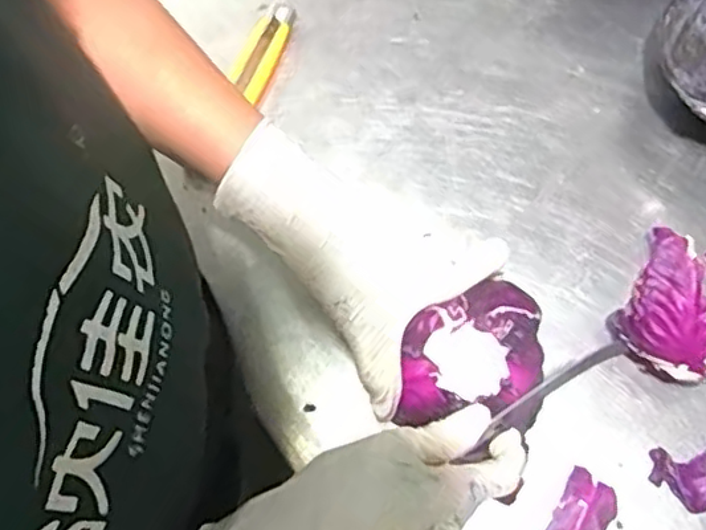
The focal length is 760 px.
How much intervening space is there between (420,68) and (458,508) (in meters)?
0.358

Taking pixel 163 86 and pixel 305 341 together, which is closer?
pixel 163 86

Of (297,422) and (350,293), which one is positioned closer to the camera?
(350,293)

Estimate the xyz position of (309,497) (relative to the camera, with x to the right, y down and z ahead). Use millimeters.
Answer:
(-20, 106, 350)

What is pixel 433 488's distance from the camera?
0.360 meters

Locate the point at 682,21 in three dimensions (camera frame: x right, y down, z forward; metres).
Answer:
(0.228, -0.168, 0.507)

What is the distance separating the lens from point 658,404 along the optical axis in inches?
19.55

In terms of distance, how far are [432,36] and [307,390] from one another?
29.8cm

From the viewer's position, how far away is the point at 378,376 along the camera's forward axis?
0.406 m

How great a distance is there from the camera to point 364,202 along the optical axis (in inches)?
15.45

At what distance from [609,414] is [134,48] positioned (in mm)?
365

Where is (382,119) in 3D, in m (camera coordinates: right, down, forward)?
(0.023, -0.112, 0.582)

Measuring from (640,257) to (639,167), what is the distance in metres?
0.074

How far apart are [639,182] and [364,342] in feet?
0.913

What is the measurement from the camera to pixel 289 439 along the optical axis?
499 mm

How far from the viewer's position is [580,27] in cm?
60.5

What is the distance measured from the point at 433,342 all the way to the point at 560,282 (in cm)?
16.4

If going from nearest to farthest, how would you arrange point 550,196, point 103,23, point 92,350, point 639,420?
1. point 92,350
2. point 103,23
3. point 639,420
4. point 550,196

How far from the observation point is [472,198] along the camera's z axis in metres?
0.556

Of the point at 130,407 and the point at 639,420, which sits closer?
the point at 130,407

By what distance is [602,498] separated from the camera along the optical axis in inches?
18.66

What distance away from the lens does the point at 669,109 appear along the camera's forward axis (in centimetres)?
58.0

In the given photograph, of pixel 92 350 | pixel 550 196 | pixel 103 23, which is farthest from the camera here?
pixel 550 196
